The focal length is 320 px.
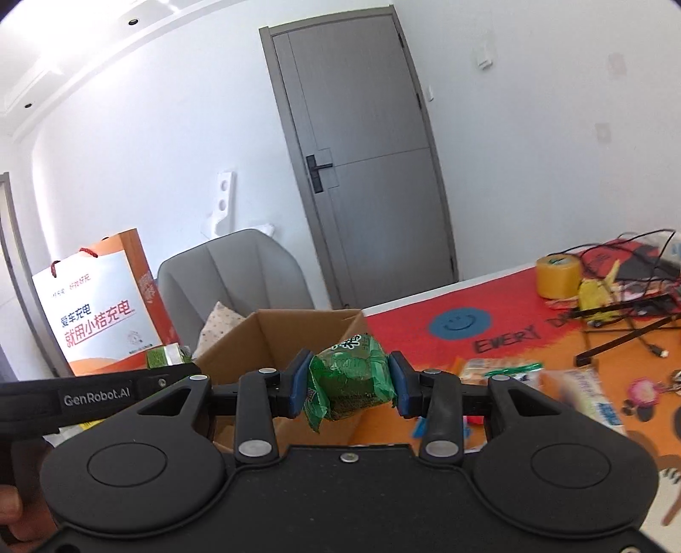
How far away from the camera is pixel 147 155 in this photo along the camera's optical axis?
63.69 inches

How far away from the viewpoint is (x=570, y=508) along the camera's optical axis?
33 millimetres

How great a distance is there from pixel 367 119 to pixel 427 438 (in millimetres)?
1938

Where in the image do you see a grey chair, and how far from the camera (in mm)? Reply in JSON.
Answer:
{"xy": [230, 281], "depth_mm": 949}

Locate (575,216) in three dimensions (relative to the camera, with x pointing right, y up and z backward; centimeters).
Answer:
(69.0, 19.6, -78.2)

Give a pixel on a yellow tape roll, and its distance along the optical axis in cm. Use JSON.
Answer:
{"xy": [557, 277], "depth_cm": 40.5}

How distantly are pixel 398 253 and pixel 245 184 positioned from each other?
1.036m

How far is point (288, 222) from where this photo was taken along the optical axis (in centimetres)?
187.0

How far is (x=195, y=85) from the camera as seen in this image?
1532 mm

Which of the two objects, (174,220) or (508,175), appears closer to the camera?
(508,175)

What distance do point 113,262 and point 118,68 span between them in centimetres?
215.8

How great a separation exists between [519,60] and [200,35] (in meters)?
1.863

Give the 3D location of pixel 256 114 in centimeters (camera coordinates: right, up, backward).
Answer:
(-55.1, 98.5, -164.9)

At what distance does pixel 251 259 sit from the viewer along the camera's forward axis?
38.23 inches

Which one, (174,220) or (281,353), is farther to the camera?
(174,220)

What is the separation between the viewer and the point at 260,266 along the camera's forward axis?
0.977 metres

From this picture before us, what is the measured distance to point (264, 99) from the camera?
5.333 feet

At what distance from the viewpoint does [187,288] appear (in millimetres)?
860

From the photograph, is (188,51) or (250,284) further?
(188,51)
